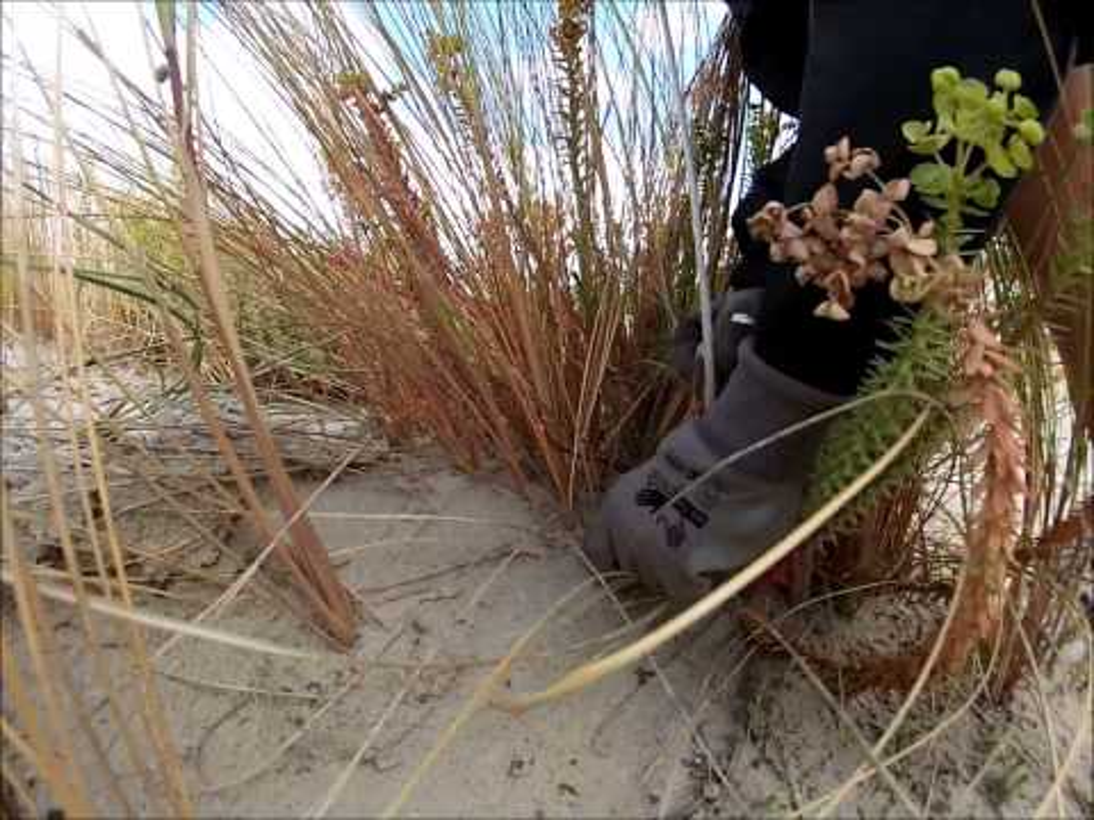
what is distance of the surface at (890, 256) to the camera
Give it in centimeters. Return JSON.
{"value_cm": 66.3}
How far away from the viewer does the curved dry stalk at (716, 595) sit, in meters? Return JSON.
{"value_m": 0.593}
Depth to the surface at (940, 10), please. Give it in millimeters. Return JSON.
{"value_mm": 776}
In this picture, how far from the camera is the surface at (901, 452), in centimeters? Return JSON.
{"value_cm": 73.4}
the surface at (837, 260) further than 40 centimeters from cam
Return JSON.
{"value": true}
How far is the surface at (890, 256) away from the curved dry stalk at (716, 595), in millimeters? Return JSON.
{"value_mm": 205}
